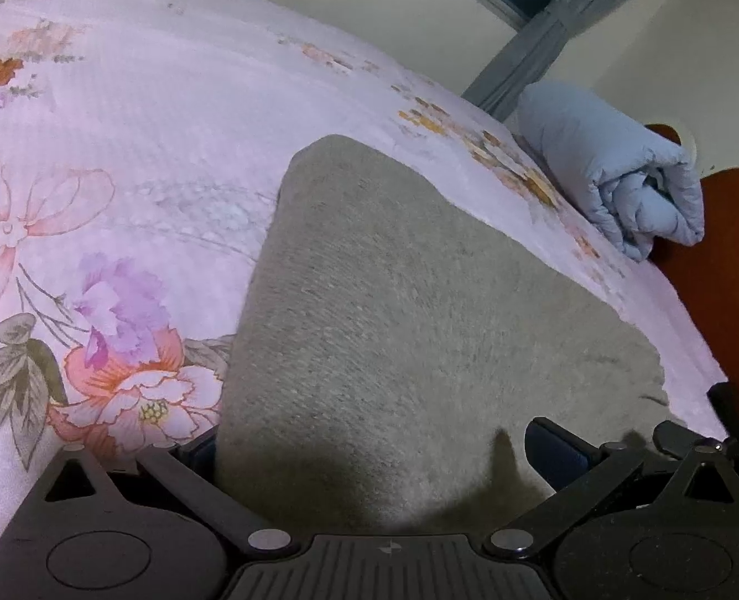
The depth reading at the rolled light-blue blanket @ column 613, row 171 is 81.5 centimeters.
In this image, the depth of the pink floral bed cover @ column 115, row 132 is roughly 20.9 centimeters.
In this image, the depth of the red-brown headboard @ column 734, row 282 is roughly 84.1 centimeters.
